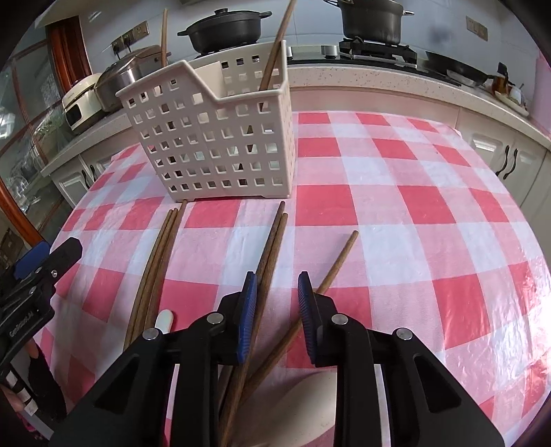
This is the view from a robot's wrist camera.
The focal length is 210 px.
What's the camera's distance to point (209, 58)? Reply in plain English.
Point (209, 58) sits about 0.165 meters away.
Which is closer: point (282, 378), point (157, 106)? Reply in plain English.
Point (282, 378) is in front.
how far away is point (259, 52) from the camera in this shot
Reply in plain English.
The camera is 0.158 meters from point (259, 52).
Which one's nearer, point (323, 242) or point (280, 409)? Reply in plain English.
Point (280, 409) is the nearer one.
